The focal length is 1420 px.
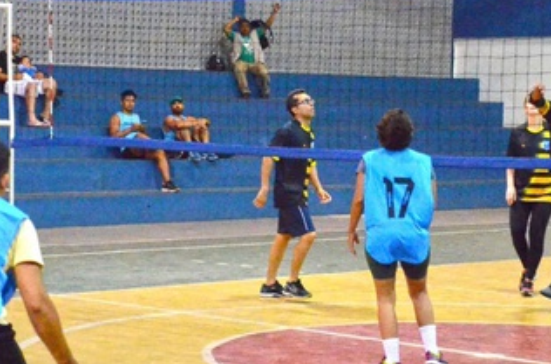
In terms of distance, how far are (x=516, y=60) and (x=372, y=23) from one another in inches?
123

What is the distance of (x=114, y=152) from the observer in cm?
2215

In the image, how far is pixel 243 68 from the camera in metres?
24.1

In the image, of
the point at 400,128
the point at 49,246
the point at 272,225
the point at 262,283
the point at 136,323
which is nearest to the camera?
the point at 400,128

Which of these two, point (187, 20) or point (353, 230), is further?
point (187, 20)

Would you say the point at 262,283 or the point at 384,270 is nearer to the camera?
the point at 384,270

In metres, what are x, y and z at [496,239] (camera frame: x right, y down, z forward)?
(2.95, 0.77, 18.86)

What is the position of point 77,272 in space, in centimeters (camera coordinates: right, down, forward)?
(-199, 91, 1438)

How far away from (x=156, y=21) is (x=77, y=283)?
12455 mm

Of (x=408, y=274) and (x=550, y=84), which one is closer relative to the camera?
(x=408, y=274)

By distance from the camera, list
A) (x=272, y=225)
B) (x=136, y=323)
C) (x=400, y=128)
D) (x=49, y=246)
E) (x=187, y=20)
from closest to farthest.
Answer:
(x=400, y=128), (x=136, y=323), (x=49, y=246), (x=272, y=225), (x=187, y=20)

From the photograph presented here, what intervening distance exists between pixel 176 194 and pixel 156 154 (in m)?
0.75

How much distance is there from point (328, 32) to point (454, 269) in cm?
1276

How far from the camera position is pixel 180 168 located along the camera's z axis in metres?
22.2

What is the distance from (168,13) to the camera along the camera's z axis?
2549 cm

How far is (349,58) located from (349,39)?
460 millimetres

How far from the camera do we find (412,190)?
8.66 m

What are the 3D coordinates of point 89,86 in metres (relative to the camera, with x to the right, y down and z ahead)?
(-2.97, -1.54, 22.88)

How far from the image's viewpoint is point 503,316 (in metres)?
11.6

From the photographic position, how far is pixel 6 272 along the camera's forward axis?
5344 mm

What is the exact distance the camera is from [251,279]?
13.9 meters

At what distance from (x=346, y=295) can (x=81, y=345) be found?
363cm

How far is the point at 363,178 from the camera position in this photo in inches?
352
